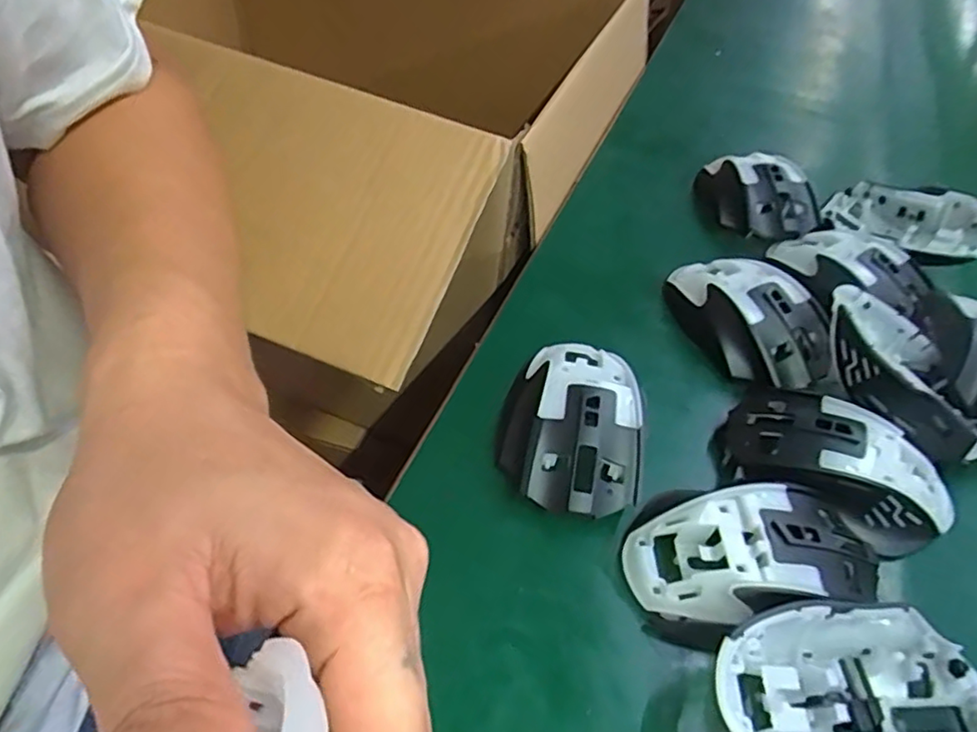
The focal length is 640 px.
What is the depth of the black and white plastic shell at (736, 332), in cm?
40.7
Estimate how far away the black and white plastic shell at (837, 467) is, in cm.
33.2
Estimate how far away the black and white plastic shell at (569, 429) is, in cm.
34.1
